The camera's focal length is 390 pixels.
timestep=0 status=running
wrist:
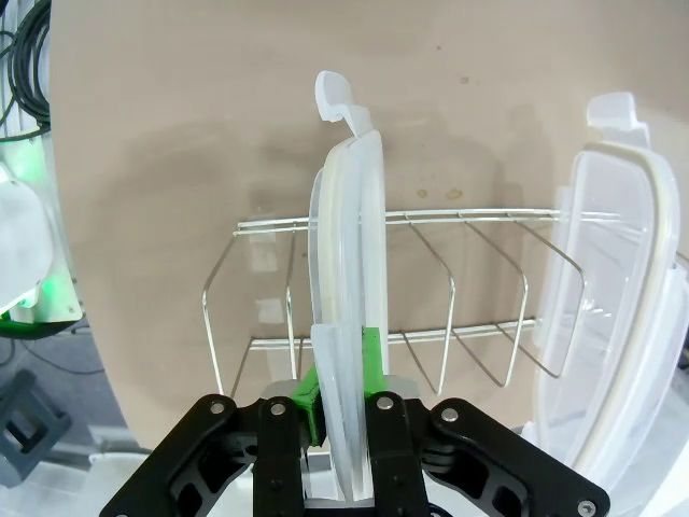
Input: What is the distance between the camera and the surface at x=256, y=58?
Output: The camera is separated from the surface at x=256, y=58 by 21.7 centimeters.
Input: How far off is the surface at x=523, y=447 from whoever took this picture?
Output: The surface at x=523, y=447 has a depth from the camera of 8.3 centimeters.
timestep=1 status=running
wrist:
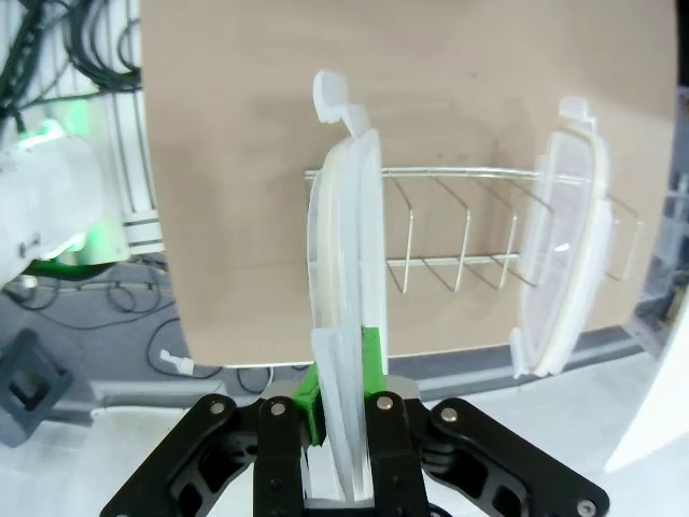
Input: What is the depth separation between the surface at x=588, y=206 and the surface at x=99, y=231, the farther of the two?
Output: Seen from the camera, the surface at x=99, y=231 lies further off than the surface at x=588, y=206 by about 25.9 centimeters.
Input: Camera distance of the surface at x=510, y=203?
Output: In this image, the depth of the surface at x=510, y=203 is roughly 37.0 centimeters.
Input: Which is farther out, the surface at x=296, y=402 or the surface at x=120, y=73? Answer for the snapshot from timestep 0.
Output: Between the surface at x=120, y=73 and the surface at x=296, y=402, the one that lies farther from the camera is the surface at x=120, y=73.
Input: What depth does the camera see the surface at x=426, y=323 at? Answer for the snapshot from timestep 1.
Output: The camera sees the surface at x=426, y=323 at a depth of 42.4 centimeters.
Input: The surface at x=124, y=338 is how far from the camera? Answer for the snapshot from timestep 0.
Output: From where the picture was taken, the surface at x=124, y=338 is about 27.7 centimeters away.
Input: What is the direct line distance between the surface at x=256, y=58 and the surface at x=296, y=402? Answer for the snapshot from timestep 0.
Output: The segment joining the surface at x=256, y=58 and the surface at x=296, y=402 has a length of 20.6 centimeters.
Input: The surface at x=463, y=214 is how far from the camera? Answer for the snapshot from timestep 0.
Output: The z-distance from the camera to the surface at x=463, y=214 is 26.3 centimeters.
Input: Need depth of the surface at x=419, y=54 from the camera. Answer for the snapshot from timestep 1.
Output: The distance between the camera and the surface at x=419, y=54 comes out to 30.1 centimeters.
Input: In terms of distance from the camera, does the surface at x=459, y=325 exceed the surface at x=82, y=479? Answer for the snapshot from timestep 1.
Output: No
